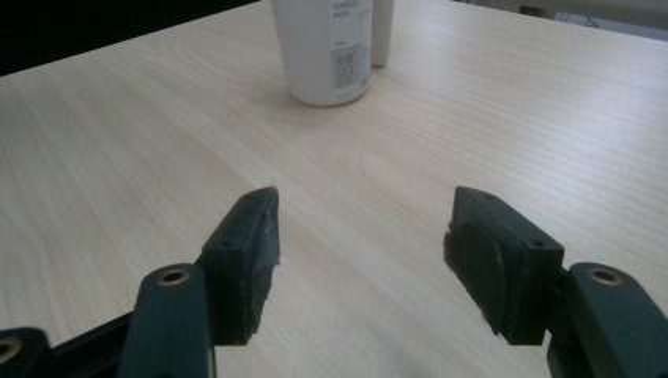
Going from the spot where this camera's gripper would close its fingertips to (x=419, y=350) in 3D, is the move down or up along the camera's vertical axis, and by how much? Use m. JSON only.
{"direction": "down", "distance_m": 0.056}

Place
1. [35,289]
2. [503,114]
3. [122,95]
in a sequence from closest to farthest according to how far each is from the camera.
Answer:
1. [35,289]
2. [503,114]
3. [122,95]

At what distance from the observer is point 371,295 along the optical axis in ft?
0.50

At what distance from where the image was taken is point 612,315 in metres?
0.06

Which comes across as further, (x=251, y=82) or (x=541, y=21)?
(x=541, y=21)

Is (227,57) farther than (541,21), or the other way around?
(541,21)

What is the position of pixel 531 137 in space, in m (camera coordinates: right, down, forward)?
(0.135, -0.036, 0.231)

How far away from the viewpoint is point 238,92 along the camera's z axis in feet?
0.97

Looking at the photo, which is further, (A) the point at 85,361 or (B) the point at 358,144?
(B) the point at 358,144

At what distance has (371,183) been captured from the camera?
0.676ft

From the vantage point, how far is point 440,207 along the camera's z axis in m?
0.19

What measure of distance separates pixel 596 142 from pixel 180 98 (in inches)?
12.43

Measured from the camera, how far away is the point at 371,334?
0.14 meters

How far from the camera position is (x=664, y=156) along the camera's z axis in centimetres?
20.8

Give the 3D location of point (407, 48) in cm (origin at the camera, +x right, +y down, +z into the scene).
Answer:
(7.6, -14.5, 34.8)

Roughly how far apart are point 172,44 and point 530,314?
423 mm

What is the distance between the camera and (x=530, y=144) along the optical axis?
8.93 inches

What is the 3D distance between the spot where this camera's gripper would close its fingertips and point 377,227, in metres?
0.07

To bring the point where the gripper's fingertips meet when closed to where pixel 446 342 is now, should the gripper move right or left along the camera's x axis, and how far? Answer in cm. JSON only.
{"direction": "right", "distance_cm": 3.7}

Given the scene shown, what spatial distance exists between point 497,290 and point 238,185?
166 millimetres

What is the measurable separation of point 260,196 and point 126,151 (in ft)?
0.64

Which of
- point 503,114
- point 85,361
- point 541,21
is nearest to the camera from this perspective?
point 85,361

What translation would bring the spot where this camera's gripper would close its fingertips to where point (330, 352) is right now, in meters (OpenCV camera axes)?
(-0.010, 0.057, 0.024)

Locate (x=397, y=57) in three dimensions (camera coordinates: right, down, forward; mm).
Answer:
(64, -129, 333)

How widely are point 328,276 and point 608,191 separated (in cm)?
16.5

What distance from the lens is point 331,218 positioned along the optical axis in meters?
0.19

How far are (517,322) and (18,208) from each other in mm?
265
